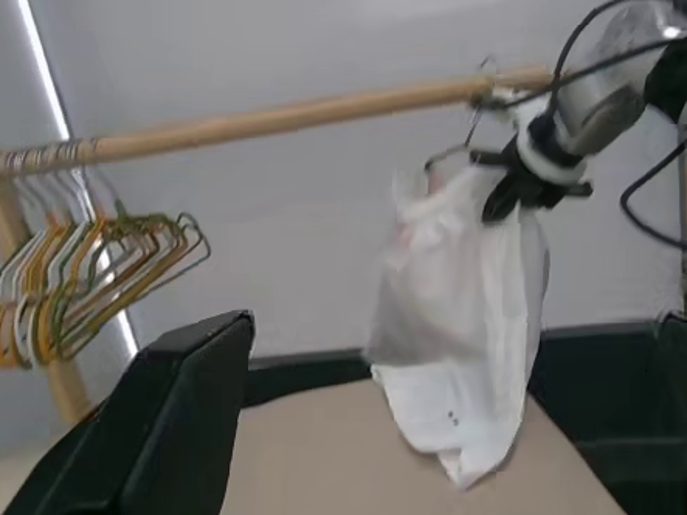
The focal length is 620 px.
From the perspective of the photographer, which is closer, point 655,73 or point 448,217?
point 655,73

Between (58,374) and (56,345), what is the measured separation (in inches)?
5.17

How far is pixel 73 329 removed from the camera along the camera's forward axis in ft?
2.075

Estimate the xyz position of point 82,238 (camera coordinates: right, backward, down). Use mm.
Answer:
(-288, -707, -21)

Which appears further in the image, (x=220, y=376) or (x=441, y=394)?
(x=441, y=394)

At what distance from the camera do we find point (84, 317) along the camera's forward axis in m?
0.651

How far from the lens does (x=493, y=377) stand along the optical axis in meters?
0.591

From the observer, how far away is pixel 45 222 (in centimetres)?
72.4

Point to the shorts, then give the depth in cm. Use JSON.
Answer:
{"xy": [459, 320], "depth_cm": 60.1}

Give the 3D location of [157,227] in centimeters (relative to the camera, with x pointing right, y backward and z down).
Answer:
(-23.3, -79.9, -3.7)

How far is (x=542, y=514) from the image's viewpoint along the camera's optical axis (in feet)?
1.415

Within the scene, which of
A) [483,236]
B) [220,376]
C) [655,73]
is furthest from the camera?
[483,236]

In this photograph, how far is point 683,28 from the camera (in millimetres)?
399

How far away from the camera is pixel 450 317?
0.603 m

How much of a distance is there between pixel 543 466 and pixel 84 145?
1.890 ft

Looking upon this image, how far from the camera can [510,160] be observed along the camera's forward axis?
530mm

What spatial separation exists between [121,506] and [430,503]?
454mm

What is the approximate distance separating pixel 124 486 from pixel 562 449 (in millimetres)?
506
